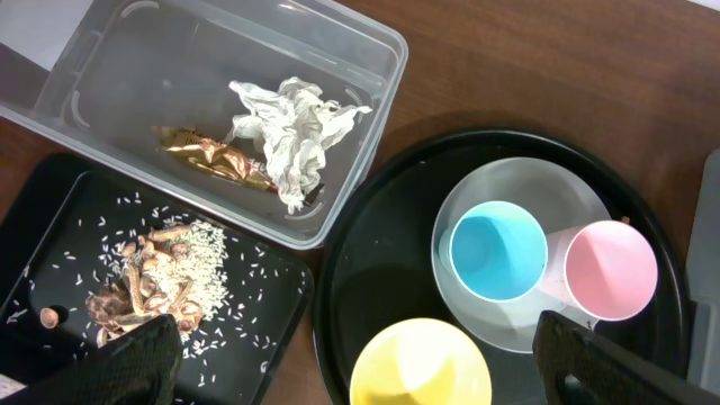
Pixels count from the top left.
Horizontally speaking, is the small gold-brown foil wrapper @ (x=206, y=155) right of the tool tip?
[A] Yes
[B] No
B
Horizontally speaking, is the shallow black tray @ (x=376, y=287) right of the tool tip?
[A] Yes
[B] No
A
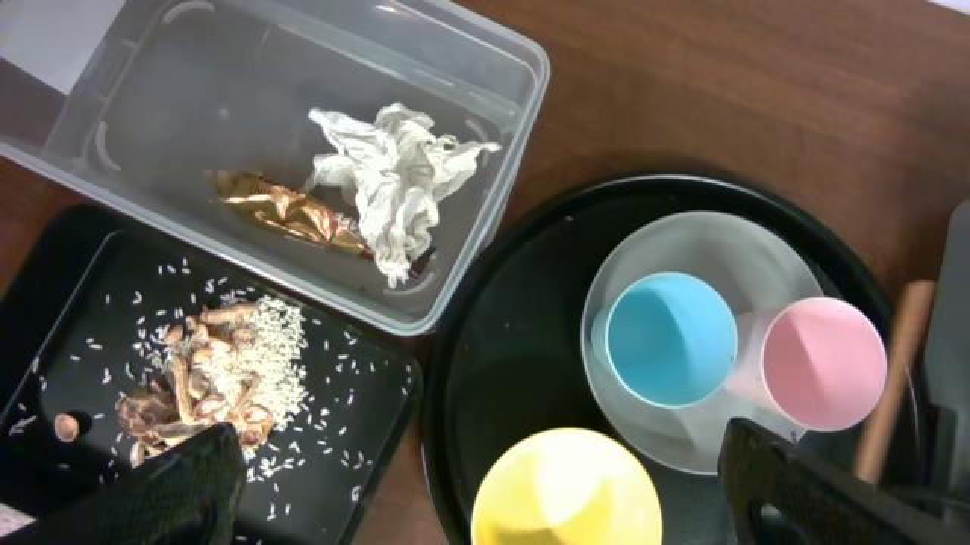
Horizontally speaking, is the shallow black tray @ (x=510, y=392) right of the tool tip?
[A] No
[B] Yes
B
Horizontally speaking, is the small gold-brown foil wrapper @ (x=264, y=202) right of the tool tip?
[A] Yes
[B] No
B
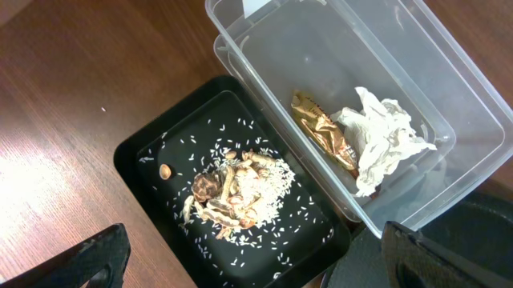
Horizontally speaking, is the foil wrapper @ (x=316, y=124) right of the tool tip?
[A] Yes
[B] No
A
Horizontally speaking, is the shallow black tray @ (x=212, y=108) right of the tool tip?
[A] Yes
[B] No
B
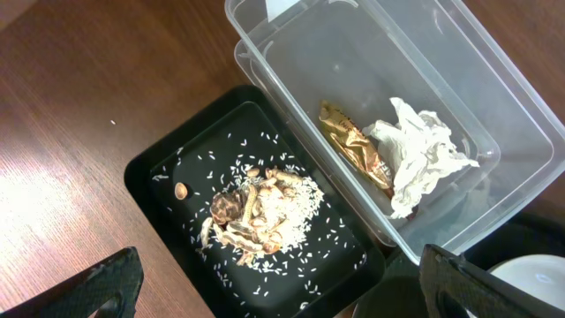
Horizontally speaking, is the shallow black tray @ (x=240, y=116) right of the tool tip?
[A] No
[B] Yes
A
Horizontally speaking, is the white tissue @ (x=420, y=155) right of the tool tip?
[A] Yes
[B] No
A
